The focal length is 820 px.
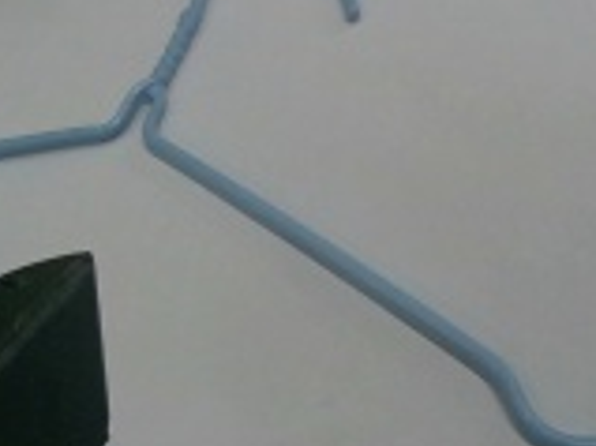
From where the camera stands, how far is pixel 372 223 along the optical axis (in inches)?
8.67

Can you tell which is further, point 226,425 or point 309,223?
point 309,223

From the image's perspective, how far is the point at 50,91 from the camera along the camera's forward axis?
26.9 centimetres

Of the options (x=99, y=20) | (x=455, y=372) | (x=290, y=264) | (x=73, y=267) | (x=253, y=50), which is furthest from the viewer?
(x=99, y=20)

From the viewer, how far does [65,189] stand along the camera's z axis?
0.24 metres

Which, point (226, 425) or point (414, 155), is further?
point (414, 155)

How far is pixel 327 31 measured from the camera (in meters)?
0.26

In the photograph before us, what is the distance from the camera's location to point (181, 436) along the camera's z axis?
0.20 metres

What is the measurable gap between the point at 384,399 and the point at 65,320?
0.12 m

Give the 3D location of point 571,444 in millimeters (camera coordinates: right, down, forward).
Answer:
(61, 49, 177)

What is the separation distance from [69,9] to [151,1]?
0.03 metres

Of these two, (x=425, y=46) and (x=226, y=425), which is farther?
(x=425, y=46)

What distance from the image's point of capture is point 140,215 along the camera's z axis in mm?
235

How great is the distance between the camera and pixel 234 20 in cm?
27.4

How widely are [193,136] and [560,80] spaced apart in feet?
0.36

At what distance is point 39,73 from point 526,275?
0.17 metres

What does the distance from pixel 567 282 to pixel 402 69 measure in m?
0.09

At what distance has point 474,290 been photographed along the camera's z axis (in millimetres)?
204

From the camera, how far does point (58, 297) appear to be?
86 mm

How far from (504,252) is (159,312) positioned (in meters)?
0.09

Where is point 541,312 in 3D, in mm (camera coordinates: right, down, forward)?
(60, 22, 197)

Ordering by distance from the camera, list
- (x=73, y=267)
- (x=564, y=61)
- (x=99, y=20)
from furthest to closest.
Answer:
1. (x=99, y=20)
2. (x=564, y=61)
3. (x=73, y=267)

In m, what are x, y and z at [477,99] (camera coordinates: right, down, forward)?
(0.053, -0.036, 0.238)
